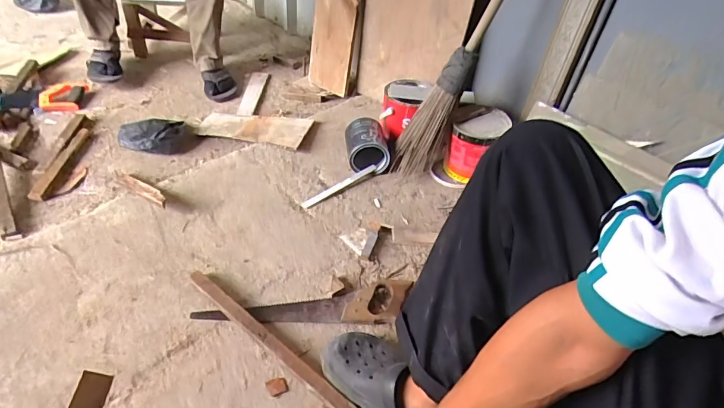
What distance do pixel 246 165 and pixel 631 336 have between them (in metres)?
1.008

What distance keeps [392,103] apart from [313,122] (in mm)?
267

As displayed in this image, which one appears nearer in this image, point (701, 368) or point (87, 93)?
point (701, 368)

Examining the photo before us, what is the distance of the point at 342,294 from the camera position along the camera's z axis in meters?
0.892

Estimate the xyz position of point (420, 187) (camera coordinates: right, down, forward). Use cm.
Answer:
(15.8, -4.4, 117.9)

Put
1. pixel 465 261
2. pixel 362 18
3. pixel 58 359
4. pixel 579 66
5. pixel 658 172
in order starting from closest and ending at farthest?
1. pixel 465 261
2. pixel 58 359
3. pixel 658 172
4. pixel 579 66
5. pixel 362 18

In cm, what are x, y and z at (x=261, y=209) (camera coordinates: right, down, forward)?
(-24.2, 1.4, 105.8)

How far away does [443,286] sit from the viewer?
588 millimetres

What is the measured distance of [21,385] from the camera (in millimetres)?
728

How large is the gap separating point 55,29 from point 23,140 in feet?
2.370

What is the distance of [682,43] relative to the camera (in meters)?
0.928

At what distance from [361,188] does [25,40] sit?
1525mm

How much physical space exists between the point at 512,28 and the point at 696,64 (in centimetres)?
39.5

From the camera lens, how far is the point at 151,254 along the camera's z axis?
3.079ft

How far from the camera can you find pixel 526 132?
469 millimetres

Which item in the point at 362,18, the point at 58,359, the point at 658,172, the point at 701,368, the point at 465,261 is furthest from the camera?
the point at 362,18

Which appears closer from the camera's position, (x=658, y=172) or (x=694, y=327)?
(x=694, y=327)

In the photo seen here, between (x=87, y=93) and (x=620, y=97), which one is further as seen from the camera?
(x=87, y=93)

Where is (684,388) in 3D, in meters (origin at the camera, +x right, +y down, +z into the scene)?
(0.265, 0.151, 0.359)

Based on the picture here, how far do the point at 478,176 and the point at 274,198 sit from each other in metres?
0.656

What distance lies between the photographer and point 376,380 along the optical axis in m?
0.689

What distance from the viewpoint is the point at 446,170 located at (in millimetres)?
1205

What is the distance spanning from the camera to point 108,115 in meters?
1.366
